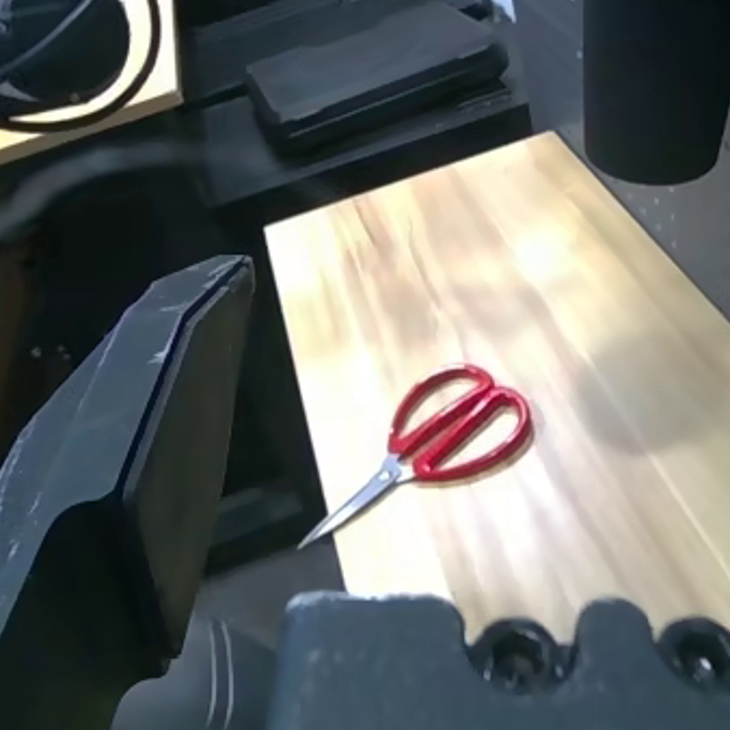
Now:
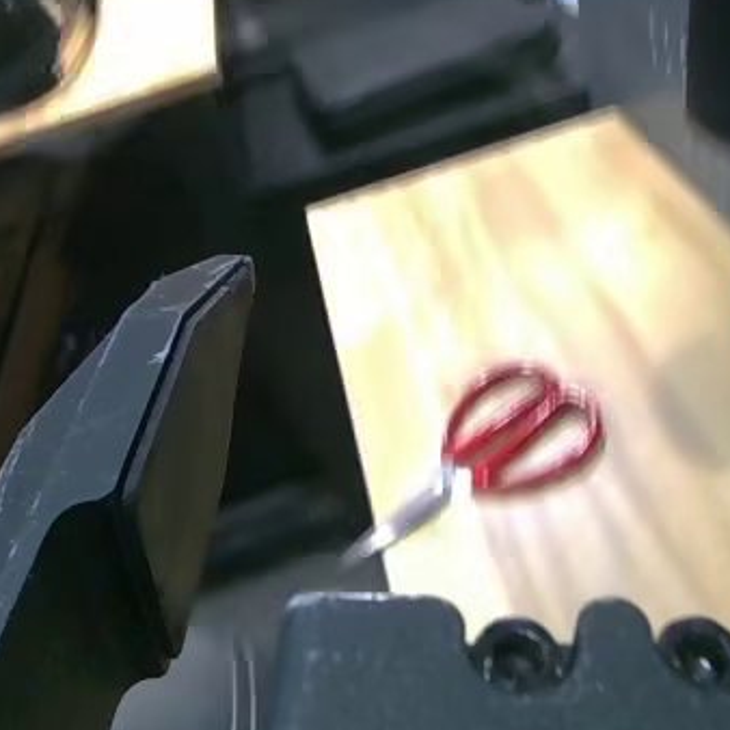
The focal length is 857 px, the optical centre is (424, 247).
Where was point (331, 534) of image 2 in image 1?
[293, 533]
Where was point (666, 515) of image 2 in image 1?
[585, 495]
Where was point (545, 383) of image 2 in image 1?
[483, 379]
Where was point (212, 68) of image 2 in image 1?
[174, 84]
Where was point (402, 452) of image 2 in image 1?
[353, 445]
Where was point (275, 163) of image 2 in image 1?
[233, 177]
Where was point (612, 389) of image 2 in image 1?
[541, 384]
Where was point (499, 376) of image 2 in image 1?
[442, 374]
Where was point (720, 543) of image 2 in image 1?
[631, 518]
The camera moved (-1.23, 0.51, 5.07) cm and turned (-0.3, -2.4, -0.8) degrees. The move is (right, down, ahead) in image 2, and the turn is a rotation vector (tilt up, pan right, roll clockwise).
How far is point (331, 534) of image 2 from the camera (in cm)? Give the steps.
In image 1: (293, 533)
Lens distortion: small
Corrected for the turn = (293, 533) rotated by (0.3, 2.4, 0.8) degrees = (326, 525)
Parallax in y = 525 - 534 = -9 px, too small to triangulate
Depth: about 112.1 cm
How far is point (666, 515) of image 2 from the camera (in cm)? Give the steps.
In image 1: (585, 495)
Lens distortion: small
Corrected for the turn = (585, 495) rotated by (0.3, 2.4, 0.8) degrees = (619, 495)
Parallax in x = 619 - 666 = -47 px
Pixels from centre = 619 - 424 = 195 px
Depth = (focal length * move right - pixels from centre * move ahead) / parallax = (857 * (-1.23) - 195 * 5.07) / (-47) = (-1054.11 - 988.65) / (-47) = -2042.76 / (-47) = 43.5 cm
